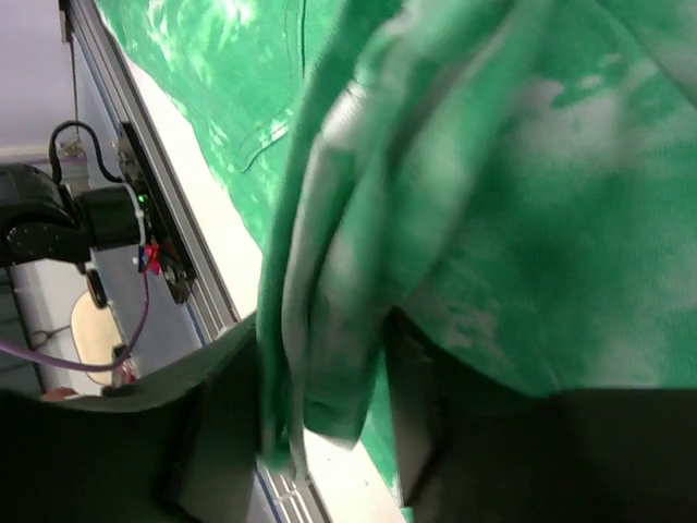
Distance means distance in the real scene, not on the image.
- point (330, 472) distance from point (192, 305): 0.231 m
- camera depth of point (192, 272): 0.402 m
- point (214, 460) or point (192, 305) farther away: point (192, 305)
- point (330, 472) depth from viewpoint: 0.278 m
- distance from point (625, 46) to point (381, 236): 0.067 m
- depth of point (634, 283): 0.099 m
